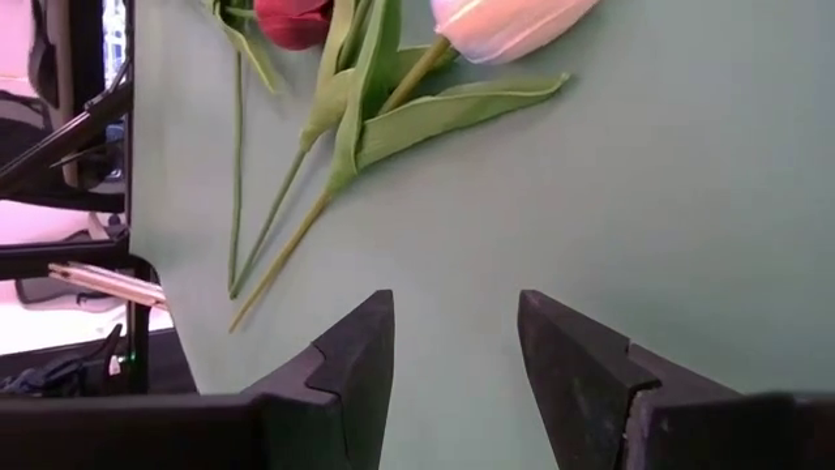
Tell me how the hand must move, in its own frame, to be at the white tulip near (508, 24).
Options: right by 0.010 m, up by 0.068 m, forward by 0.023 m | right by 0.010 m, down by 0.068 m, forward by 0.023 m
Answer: right by 0.010 m, up by 0.068 m, forward by 0.023 m
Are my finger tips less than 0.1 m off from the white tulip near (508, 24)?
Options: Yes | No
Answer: Yes
